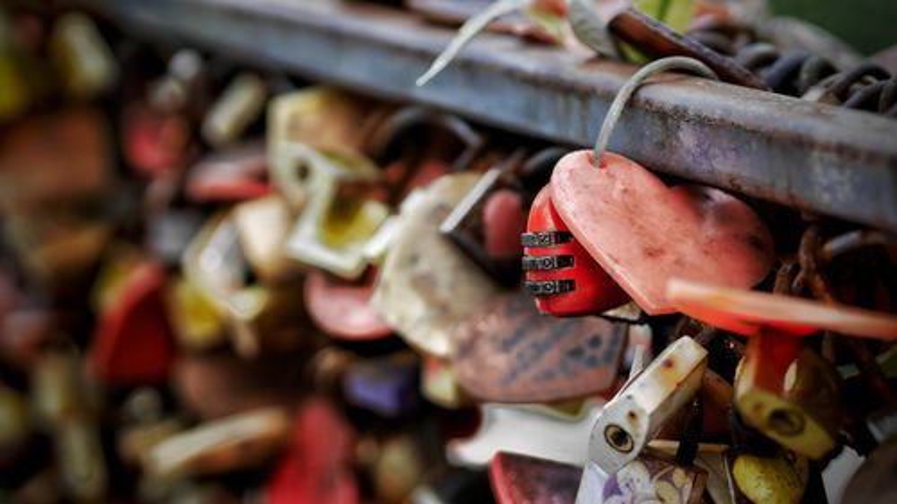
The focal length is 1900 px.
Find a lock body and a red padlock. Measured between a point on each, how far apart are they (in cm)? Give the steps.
Lock body: at (646, 404), depth ≈ 46.6 cm
Red padlock: at (564, 268), depth ≈ 50.0 cm
Difference across the image ≈ 3.8 cm
Depth difference = 50.0 - 46.6 = 3.4 cm
Total distance = √(difference across the image² + depth difference²) = √(3.8² + 3.4²) = 5.1 cm
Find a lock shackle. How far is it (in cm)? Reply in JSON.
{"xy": [635, 86], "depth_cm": 52.5}
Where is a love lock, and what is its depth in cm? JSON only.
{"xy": [650, 221], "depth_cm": 49.4}
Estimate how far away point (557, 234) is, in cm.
49.9
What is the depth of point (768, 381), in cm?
45.7
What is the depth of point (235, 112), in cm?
77.0
